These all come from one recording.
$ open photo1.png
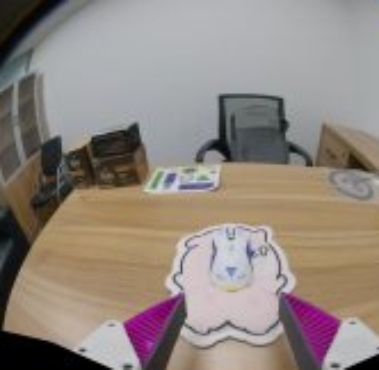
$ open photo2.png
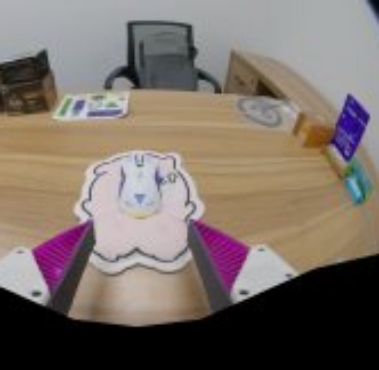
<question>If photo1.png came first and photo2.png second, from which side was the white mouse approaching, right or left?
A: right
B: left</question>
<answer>A: right</answer>
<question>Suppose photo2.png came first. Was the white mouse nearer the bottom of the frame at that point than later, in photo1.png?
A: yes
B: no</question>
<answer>B: no</answer>
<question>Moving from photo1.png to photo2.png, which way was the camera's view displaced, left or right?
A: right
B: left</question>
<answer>A: right</answer>
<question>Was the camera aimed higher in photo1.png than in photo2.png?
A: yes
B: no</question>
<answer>A: yes</answer>
